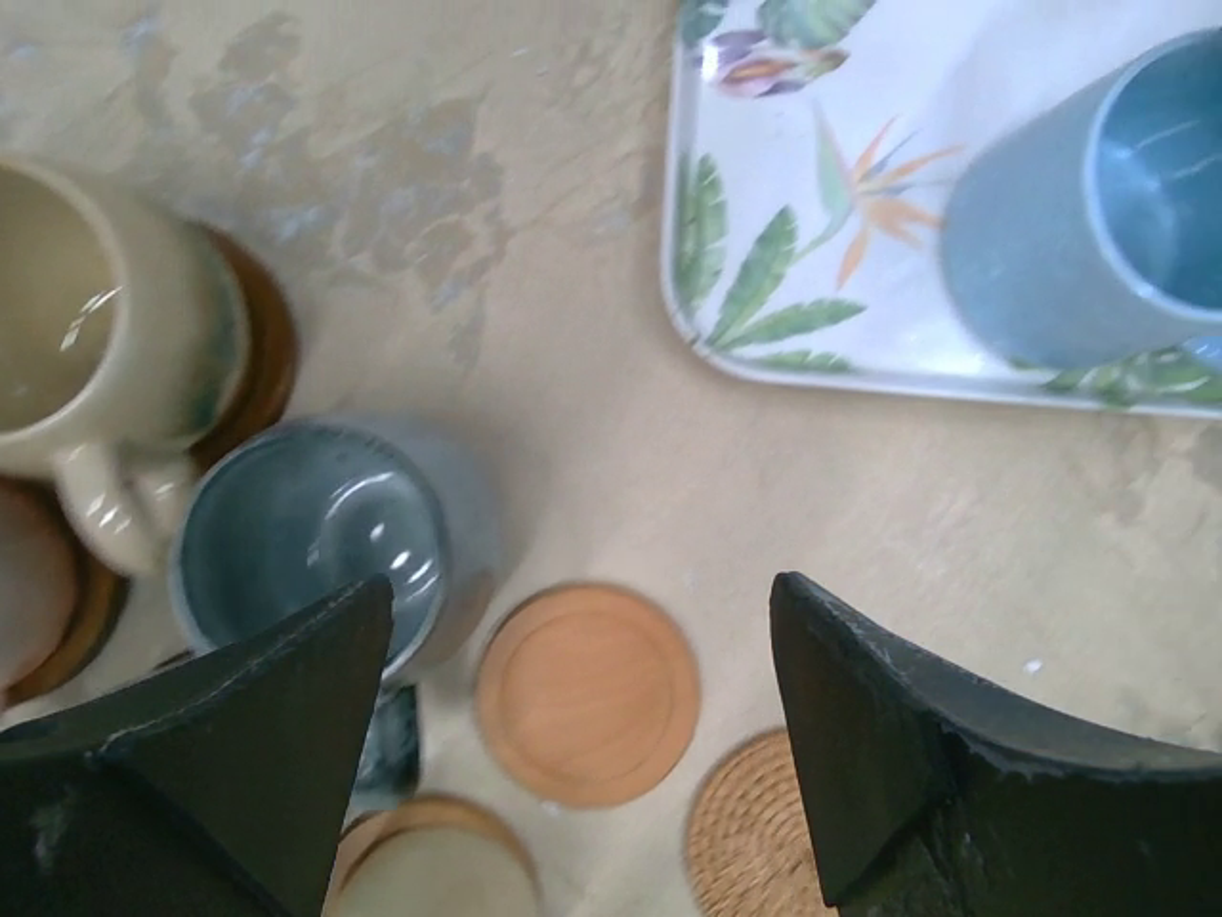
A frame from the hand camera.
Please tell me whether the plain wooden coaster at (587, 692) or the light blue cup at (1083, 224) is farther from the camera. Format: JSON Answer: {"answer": "plain wooden coaster"}
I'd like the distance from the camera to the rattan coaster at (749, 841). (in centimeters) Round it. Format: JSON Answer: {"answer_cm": 30}
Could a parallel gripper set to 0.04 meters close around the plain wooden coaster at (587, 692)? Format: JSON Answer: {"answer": false}
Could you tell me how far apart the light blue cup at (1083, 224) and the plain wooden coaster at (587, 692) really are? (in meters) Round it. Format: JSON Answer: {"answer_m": 0.24}
